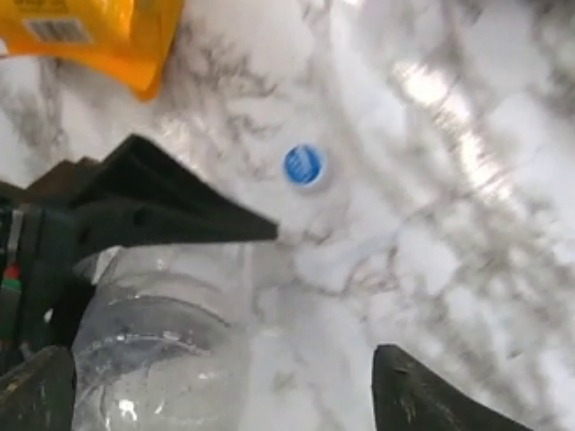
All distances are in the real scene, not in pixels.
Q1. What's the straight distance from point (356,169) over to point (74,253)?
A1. 23.6 centimeters

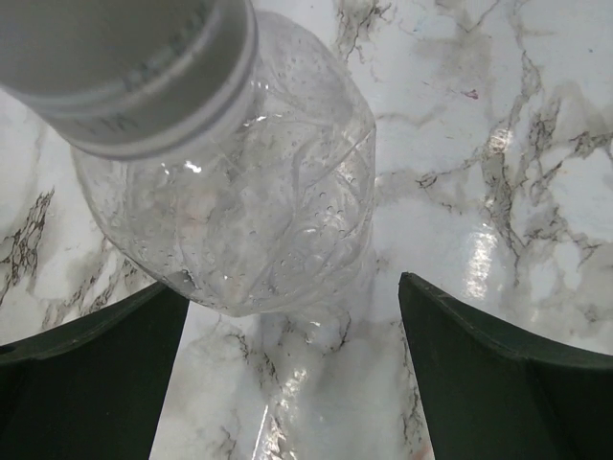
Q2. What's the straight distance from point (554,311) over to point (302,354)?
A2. 14.5 centimeters

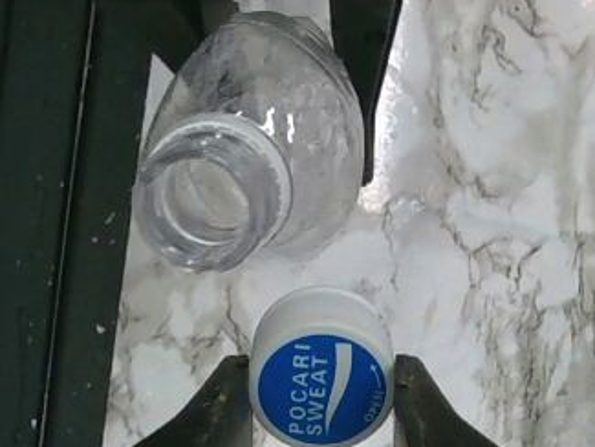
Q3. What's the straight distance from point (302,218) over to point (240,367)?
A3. 4.6 centimeters

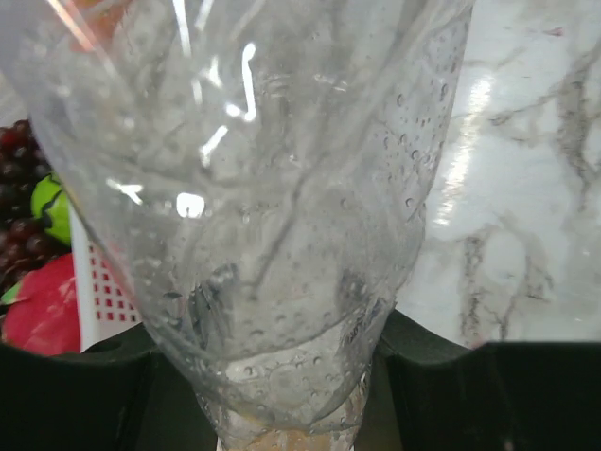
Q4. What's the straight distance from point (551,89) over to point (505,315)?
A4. 15.6 centimeters

